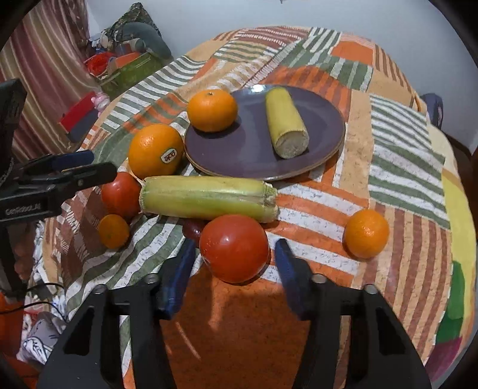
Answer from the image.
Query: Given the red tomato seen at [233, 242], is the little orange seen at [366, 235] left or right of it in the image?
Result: Right.
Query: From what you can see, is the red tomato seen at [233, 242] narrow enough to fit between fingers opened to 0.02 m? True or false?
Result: False.
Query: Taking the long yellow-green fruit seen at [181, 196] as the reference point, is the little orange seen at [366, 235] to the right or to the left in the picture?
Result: Right.
